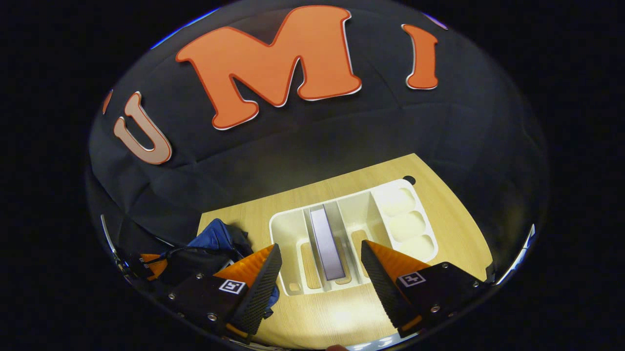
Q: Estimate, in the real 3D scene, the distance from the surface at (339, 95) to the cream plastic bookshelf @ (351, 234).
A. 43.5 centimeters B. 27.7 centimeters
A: A. 43.5 centimeters
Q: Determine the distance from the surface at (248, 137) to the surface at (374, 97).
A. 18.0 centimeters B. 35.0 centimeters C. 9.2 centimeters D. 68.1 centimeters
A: B. 35.0 centimeters
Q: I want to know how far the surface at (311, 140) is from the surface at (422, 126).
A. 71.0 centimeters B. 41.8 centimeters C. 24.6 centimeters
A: B. 41.8 centimeters
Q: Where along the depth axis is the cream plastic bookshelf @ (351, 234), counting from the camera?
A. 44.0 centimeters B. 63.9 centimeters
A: A. 44.0 centimeters
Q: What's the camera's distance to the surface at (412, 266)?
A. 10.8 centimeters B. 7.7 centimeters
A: B. 7.7 centimeters
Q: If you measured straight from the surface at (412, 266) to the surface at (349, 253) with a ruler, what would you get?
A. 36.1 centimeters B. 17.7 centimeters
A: A. 36.1 centimeters
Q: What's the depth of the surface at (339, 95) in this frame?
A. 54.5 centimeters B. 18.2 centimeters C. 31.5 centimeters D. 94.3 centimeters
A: C. 31.5 centimeters
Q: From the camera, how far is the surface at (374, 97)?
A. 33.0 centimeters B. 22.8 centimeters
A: A. 33.0 centimeters
